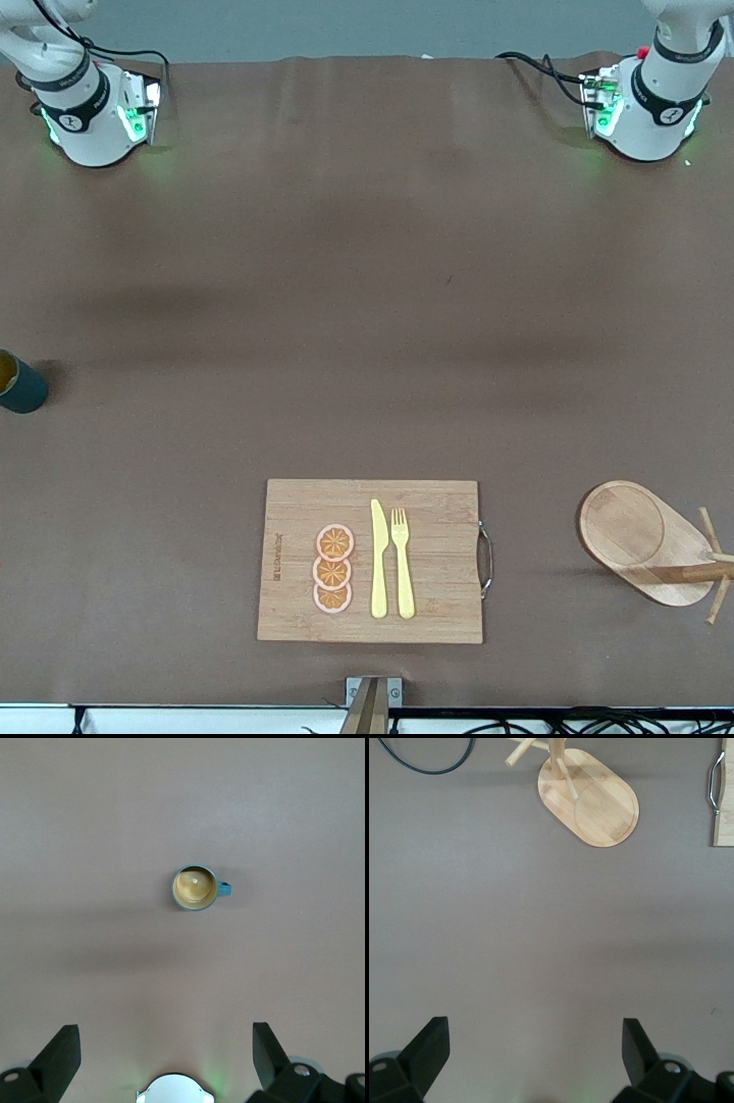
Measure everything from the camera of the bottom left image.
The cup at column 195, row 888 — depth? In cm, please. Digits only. 59.5
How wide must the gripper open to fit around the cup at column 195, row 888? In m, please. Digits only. 0.092
